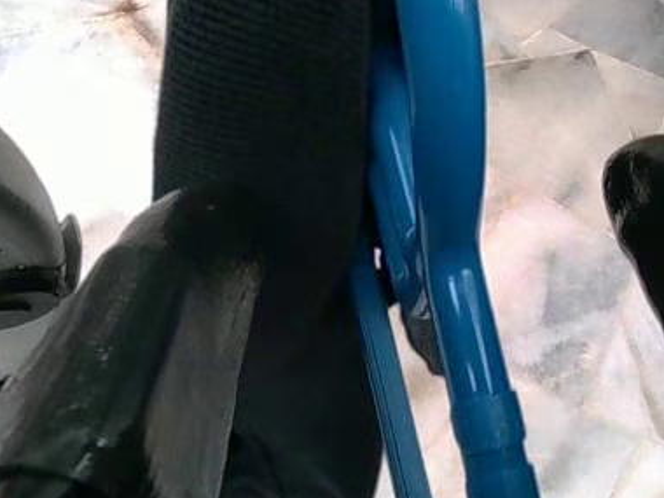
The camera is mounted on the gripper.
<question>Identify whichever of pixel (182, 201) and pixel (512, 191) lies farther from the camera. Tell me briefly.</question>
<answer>Pixel (512, 191) is the more distant one.</answer>
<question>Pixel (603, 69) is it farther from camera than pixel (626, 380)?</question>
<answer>yes</answer>
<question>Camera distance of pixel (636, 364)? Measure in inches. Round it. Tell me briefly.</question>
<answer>37 inches from the camera.</answer>
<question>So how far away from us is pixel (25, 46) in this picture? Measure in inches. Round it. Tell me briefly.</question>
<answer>I'd say 39 inches.</answer>
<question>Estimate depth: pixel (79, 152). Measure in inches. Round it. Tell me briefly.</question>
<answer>The camera is 37 inches from pixel (79, 152).</answer>
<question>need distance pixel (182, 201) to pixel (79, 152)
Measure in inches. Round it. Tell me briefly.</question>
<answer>My estimate is 36 inches.</answer>
